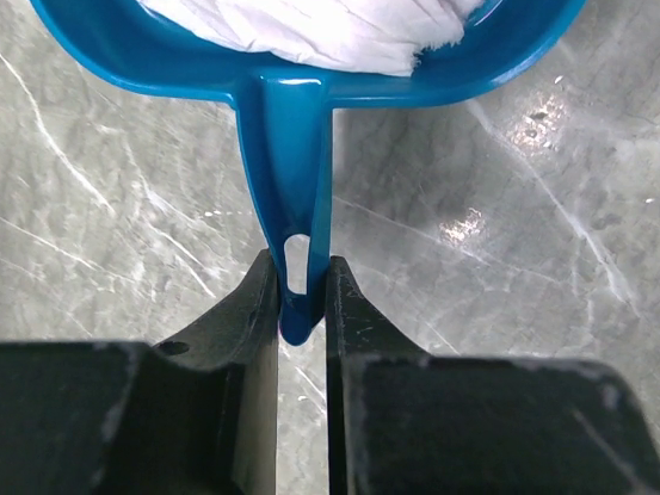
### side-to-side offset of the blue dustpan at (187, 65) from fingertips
left: 1.1 inches

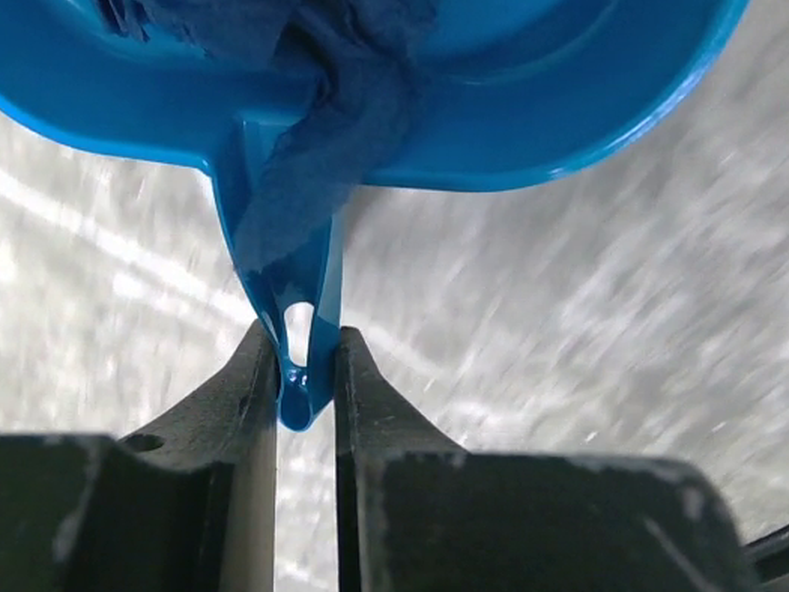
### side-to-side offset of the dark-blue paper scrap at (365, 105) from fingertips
right: 0.4 inches

